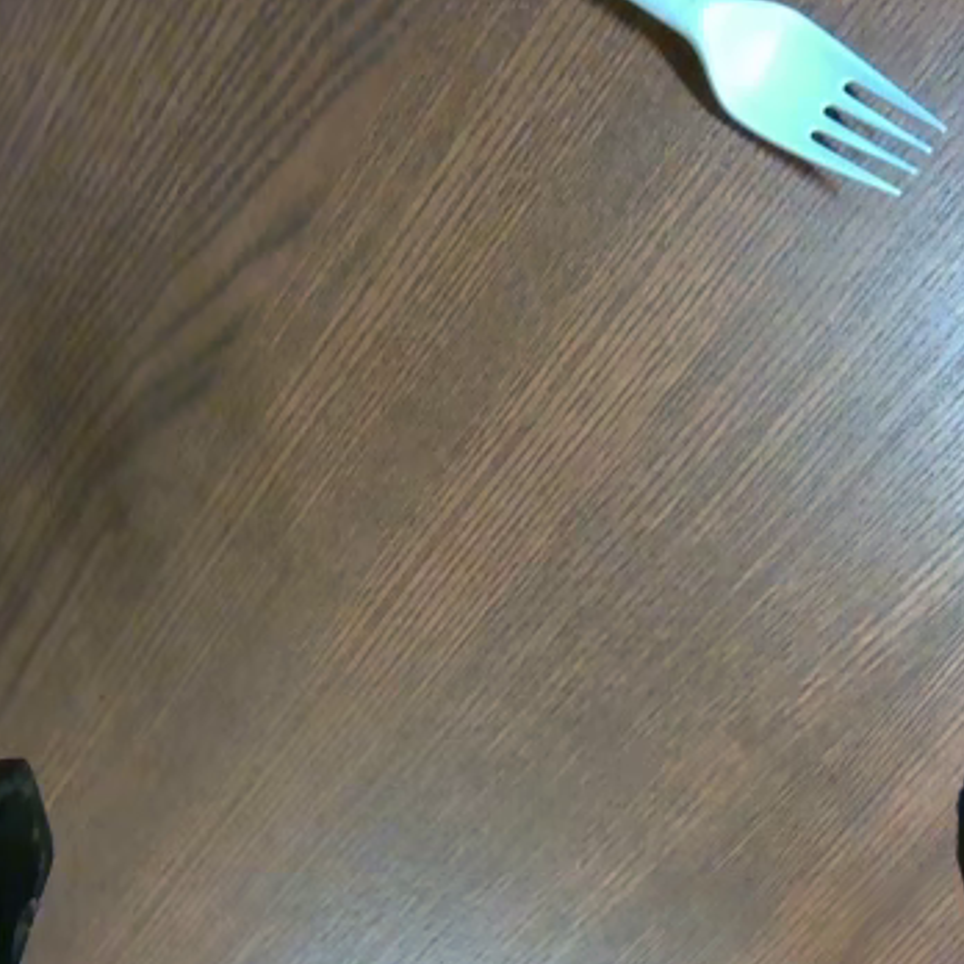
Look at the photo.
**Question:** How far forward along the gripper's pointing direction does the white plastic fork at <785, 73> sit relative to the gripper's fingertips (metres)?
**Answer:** 0.154 m from the fingertips.

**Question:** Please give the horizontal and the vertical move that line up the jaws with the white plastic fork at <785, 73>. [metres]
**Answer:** Needs 0.069 m right and 0.071 m up to point at the white plastic fork at <785, 73>.

